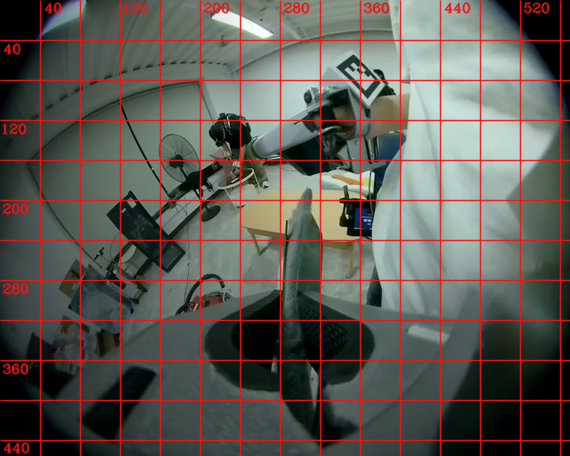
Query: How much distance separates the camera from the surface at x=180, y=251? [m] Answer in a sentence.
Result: The estimated depth of the surface at x=180, y=251 from the camera is 1.58 metres.
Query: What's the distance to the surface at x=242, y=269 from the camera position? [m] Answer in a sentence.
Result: The surface at x=242, y=269 is at a depth of 1.24 metres.
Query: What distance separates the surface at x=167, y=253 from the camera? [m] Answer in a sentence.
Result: The distance from the camera to the surface at x=167, y=253 is 1.43 metres.
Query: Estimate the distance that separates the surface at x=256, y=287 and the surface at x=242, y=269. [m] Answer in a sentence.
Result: distance from the surface at x=256, y=287 to the surface at x=242, y=269 is roughly 0.25 metres
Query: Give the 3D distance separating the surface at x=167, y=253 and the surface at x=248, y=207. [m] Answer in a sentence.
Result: Measured point to point, the surface at x=167, y=253 and the surface at x=248, y=207 are 1.38 metres apart.
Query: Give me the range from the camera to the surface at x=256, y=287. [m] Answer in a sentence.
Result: The estimated depth of the surface at x=256, y=287 from the camera is 1.07 metres.
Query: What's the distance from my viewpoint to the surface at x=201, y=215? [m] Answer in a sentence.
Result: The scene depth at the surface at x=201, y=215 is 2.24 metres.
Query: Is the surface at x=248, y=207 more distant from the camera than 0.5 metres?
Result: Yep
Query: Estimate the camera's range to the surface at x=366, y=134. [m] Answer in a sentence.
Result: The picture puts the surface at x=366, y=134 at a depth of 0.14 metres.
